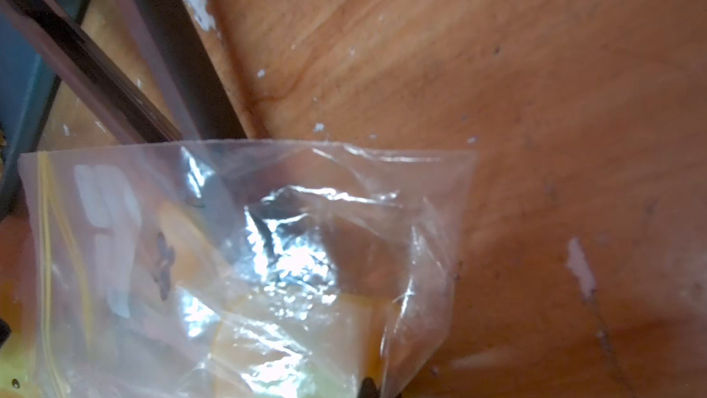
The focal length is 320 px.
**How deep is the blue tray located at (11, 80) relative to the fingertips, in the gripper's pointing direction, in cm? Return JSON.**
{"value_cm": 14.5}

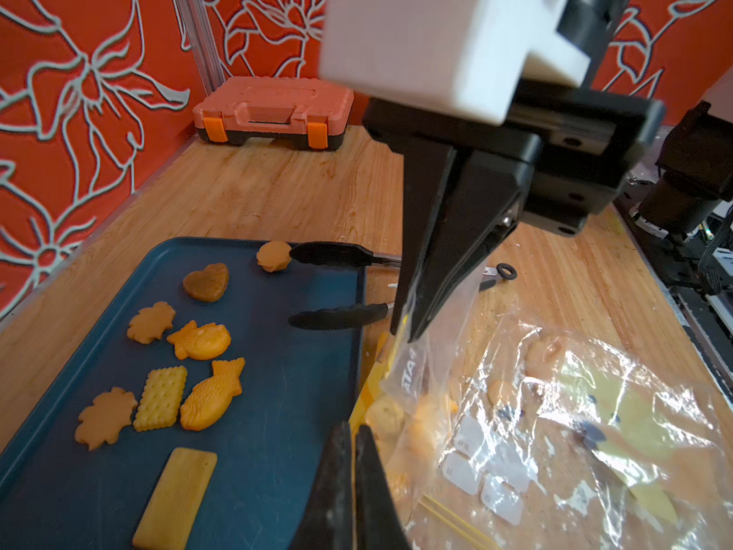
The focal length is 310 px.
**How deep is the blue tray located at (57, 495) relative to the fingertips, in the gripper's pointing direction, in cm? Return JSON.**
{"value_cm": 6.9}

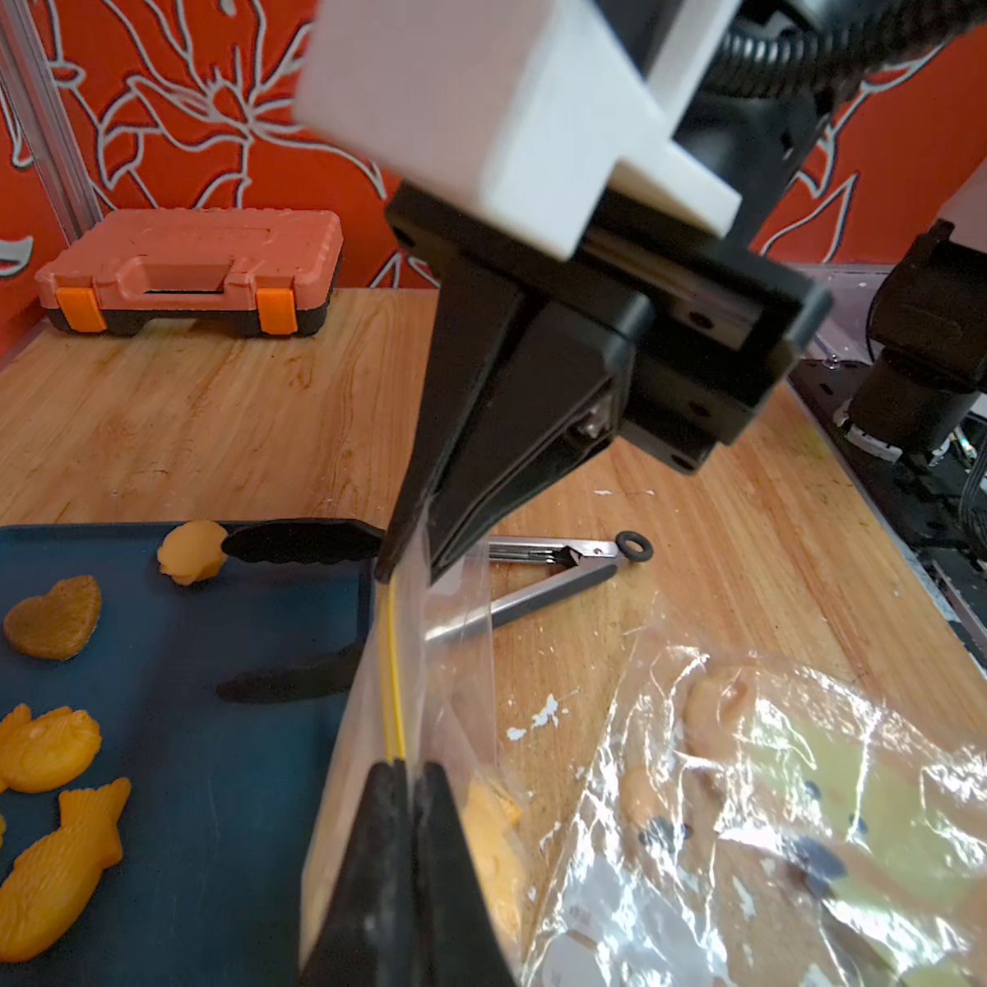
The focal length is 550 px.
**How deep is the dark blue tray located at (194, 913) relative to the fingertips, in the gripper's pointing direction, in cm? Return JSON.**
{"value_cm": 6.2}

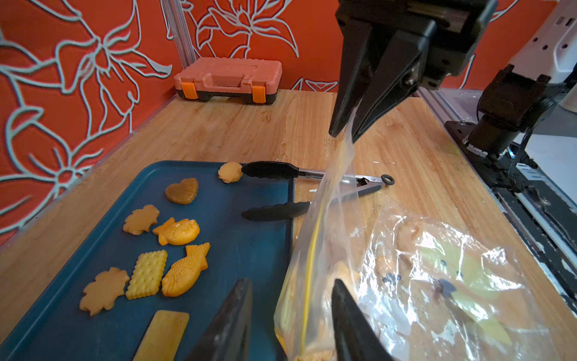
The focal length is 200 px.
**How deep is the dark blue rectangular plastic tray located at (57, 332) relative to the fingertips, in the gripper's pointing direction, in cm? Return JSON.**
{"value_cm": 5.3}

